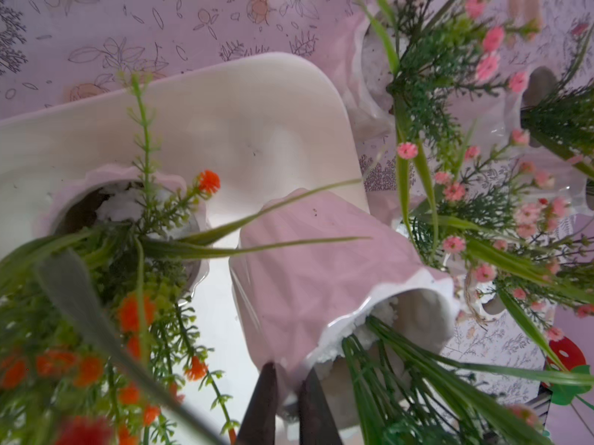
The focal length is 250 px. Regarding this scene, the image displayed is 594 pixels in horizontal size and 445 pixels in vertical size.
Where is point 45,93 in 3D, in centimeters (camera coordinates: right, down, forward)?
(-17.2, -8.3, 16.8)

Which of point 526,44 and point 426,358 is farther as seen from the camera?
point 526,44

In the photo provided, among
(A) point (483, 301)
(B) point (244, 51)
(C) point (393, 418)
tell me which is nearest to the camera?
(C) point (393, 418)

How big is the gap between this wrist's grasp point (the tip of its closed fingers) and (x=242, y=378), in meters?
0.197

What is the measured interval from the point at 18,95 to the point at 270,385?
0.234m

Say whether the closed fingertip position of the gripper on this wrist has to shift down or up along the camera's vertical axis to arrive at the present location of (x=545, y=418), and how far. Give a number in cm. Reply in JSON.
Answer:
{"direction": "down", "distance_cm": 36.4}

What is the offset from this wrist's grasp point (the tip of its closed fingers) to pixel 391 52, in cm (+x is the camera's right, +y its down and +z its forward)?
(5.8, -14.6, 5.7)

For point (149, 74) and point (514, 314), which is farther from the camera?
point (514, 314)

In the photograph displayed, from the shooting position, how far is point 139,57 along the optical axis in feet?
0.613

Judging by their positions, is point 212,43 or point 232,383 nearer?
point 212,43

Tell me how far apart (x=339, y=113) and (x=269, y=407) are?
171mm

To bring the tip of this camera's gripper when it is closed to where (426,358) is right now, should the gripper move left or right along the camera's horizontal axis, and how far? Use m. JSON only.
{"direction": "right", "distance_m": 0.061}

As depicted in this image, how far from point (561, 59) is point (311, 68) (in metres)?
0.472

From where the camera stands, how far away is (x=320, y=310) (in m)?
0.088

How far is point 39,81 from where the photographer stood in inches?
6.53

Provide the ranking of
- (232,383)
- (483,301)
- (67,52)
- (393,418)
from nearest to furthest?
(393,418) → (67,52) → (232,383) → (483,301)

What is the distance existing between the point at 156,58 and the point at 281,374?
22.3 cm

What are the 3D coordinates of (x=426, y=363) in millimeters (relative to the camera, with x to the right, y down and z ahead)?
(57, 59, 110)

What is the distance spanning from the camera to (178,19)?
0.635 feet

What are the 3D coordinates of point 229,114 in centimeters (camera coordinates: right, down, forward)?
(-5.8, -8.7, 21.6)

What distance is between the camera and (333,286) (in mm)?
93

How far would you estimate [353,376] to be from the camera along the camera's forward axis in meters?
0.109

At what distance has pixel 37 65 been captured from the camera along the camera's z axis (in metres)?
0.165

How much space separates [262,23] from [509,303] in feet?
1.067

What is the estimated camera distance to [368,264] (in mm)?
97

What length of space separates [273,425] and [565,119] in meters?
0.316

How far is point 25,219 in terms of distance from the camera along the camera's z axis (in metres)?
0.169
